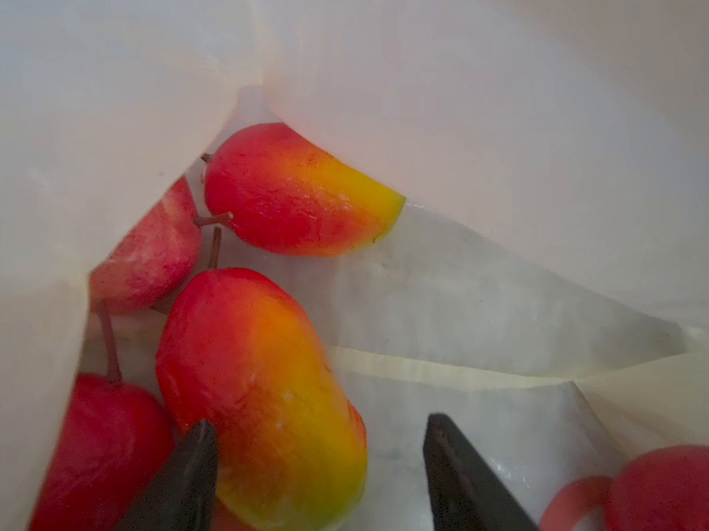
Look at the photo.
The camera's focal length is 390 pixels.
left shift needed to align gripper with the glossy red apple at [691, 497]? (yes/no)
No.

